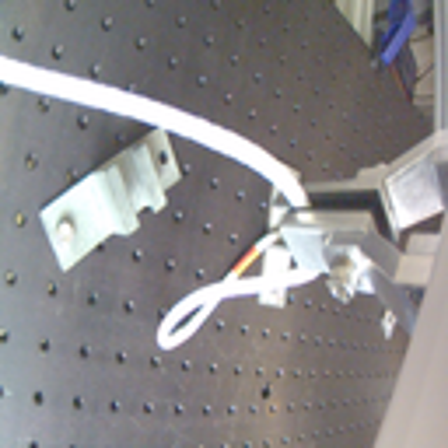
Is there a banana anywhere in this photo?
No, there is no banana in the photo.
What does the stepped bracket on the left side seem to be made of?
Metal
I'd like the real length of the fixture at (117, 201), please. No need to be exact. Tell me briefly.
Best guess, 87 mm.
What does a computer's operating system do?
It manages the computer's hardware and lets other programs run.
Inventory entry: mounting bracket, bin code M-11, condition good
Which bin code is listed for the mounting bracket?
M-11
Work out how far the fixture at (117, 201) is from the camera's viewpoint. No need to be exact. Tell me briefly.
Looks like 187 mm.
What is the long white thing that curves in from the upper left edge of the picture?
A white cable
